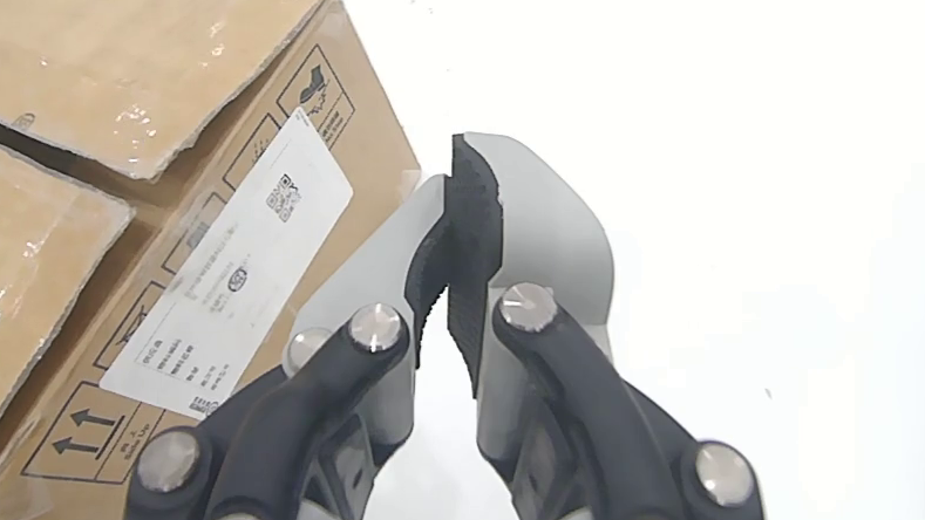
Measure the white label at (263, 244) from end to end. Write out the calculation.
Actual size ≈ 13.0 cm
Edge pixels: (152, 404), (329, 151)
Size in the image = sqrt((329 - 152)^2 + (404 - 151)^2) = 309 px
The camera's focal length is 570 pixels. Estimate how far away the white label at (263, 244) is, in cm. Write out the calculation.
Distance = focal length * actual size / size in the image = 570 * 13.0 / 309 = 24.0 cm
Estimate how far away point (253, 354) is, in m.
0.266
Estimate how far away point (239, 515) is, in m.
0.059
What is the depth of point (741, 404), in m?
0.276
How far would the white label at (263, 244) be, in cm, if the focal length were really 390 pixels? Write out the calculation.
Distance = focal length * actual size / size in the image = 390 * 13.0 / 309 = 16.4 cm
